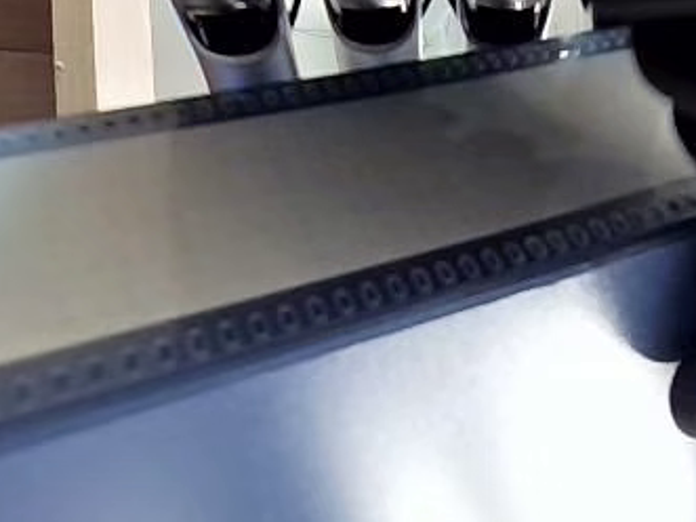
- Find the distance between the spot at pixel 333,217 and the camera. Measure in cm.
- 8.3cm
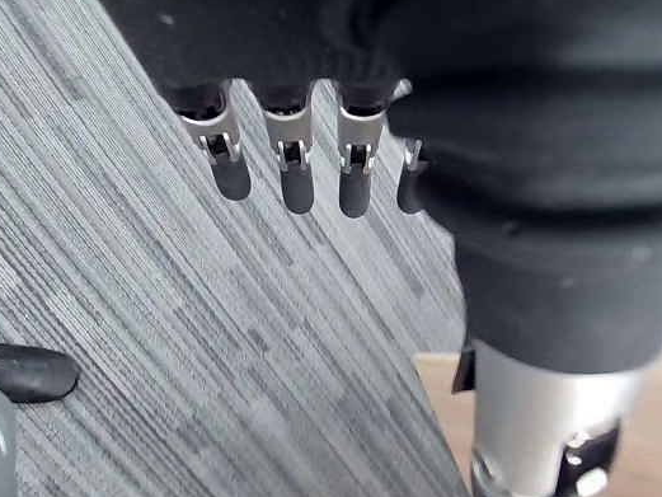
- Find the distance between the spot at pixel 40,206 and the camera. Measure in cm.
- 51.4cm
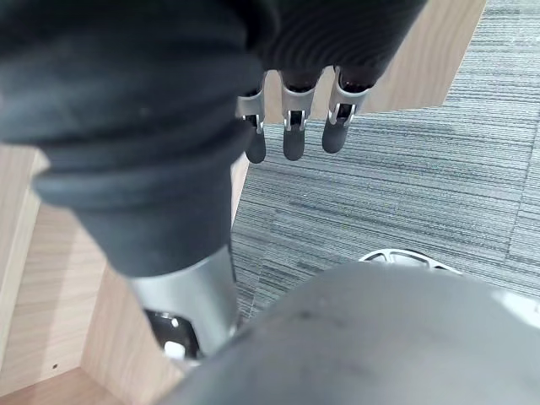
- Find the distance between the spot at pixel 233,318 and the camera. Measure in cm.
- 7.4cm
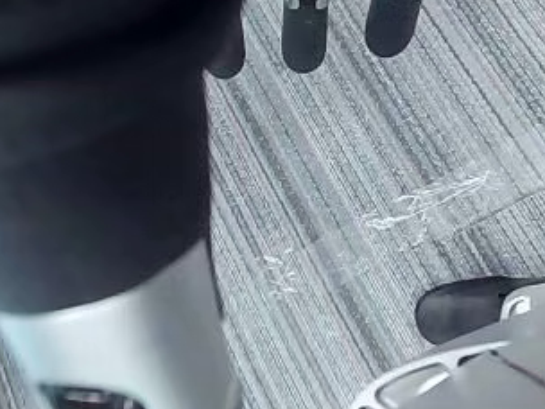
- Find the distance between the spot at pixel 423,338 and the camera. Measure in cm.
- 58.0cm
